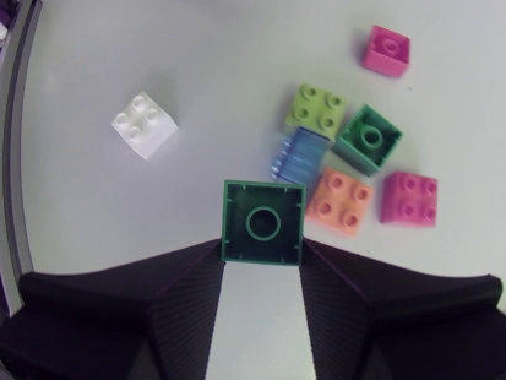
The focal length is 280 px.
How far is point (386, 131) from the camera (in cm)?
16.0
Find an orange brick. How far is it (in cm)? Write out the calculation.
Location: (342, 194)
Edge pixels: (329, 227), (350, 177)
Apparent size = sqrt((350 - 329)^2 + (227 - 177)^2) = 54 px
Actual size ≈ 3.0 cm
Distance = focal length * actual size / apparent size = 280 * 3.0 / 54 = 15.6 cm
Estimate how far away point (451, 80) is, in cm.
19.3
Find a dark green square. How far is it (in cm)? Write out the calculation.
Location: (264, 205)
Edge pixels: (260, 263), (265, 183)
Apparent size = sqrt((265 - 260)^2 + (263 - 183)^2) = 80 px
Actual size ≈ 3.1 cm
Distance = focal length * actual size / apparent size = 280 * 3.1 / 80 = 10.8 cm
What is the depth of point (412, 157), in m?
0.175
